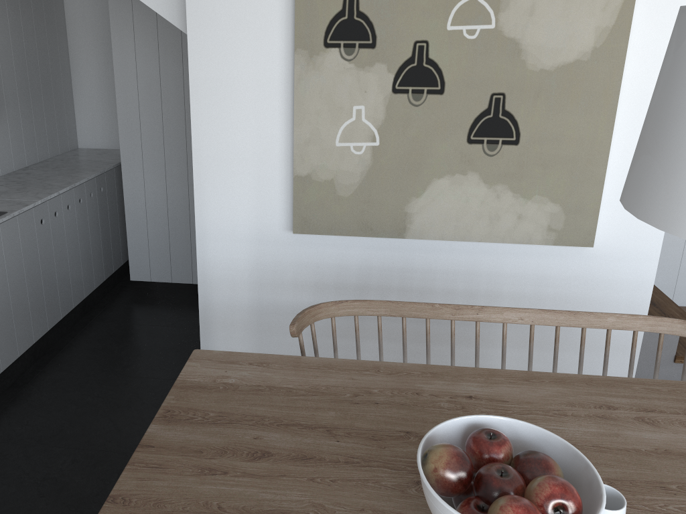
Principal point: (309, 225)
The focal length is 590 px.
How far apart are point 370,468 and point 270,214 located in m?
1.57

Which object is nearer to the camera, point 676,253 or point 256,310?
point 256,310

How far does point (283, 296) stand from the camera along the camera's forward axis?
2817mm

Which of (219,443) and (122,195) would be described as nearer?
(219,443)

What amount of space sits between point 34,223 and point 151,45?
1.32 metres

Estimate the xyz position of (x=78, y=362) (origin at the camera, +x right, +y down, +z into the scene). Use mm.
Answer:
(-1305, 780, 3363)

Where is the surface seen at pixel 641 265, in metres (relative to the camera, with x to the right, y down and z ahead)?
(1.46, 0.18, 2.59)

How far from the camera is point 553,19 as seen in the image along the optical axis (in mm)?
2286

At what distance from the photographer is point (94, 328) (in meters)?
3.75

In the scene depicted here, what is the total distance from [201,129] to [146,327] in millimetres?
1681

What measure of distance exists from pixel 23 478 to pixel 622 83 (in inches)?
116

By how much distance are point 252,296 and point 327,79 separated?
107 centimetres

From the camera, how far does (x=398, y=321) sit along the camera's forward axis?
2.79 metres

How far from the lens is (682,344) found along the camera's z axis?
299 centimetres

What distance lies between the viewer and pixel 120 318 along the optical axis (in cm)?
389

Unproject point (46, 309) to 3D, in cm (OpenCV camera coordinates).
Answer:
(-152, 49, 344)

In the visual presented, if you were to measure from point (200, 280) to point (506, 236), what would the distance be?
4.65 feet

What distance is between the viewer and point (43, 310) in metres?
3.41

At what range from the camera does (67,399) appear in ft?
9.92

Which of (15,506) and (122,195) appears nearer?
(15,506)

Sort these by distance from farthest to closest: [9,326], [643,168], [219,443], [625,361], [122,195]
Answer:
[122,195] → [9,326] → [625,361] → [219,443] → [643,168]

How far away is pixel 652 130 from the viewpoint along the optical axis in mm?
842

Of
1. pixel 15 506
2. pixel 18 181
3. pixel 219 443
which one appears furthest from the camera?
pixel 18 181
